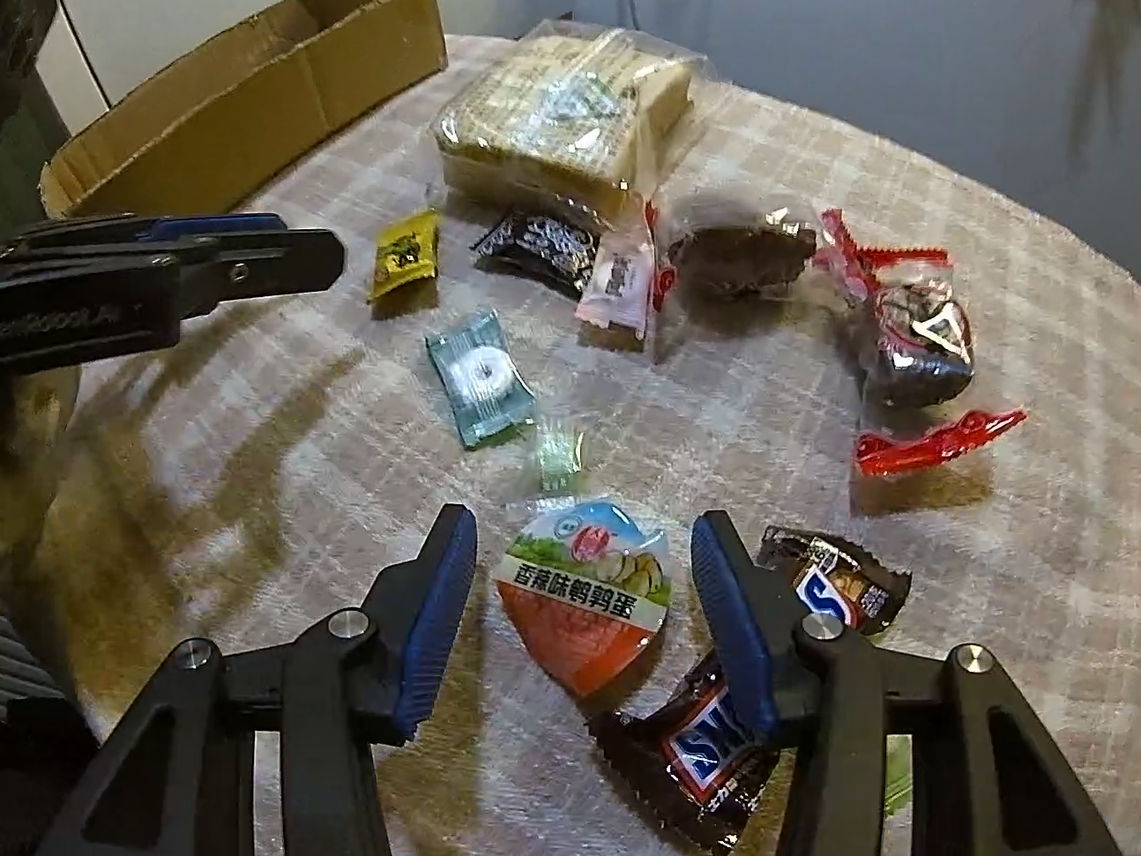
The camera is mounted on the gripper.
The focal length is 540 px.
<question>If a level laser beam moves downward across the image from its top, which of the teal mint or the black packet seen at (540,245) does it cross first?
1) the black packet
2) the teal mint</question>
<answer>1</answer>
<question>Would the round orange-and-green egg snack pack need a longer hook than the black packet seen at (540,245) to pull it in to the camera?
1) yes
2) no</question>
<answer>2</answer>
